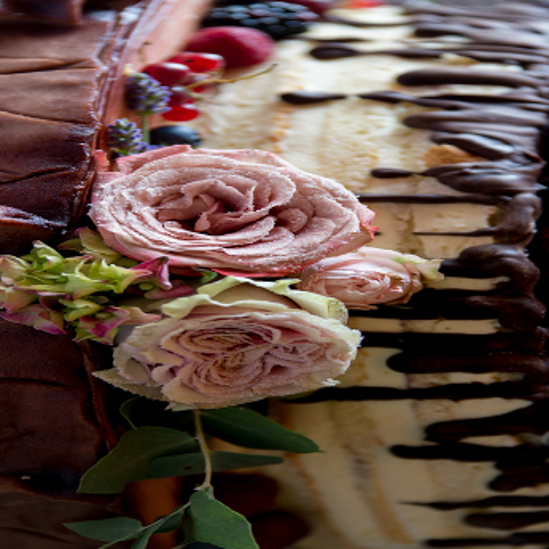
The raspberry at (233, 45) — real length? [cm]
Somewhere around 2.3 cm.
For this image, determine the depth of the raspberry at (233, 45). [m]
About 0.281 m from the camera.
